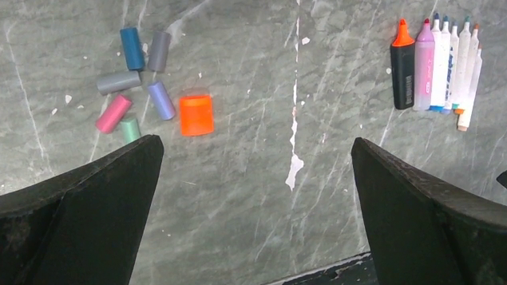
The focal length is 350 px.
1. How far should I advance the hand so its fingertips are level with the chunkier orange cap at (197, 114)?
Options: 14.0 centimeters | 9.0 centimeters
9.0 centimeters
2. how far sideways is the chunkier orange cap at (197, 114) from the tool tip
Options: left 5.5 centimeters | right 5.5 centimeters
left 5.5 centimeters
